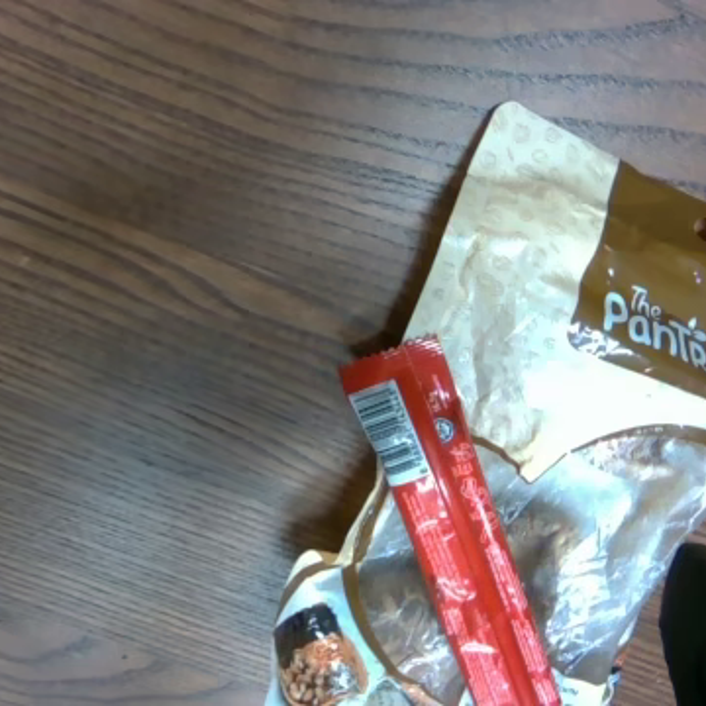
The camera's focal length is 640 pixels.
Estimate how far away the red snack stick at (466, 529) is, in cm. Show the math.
Physical size ~ 2.7 cm
Edge pixels: (416, 549), (496, 518)
Size in the image = sqrt((496 - 416)**2 + (549 - 518)**2) = 86 px
Distance = focal length * physical size / size in the image = 640 * 2.7 / 86 = 20.1 cm
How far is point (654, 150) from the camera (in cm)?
20.0
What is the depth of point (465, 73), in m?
0.19
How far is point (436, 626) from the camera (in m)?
0.21
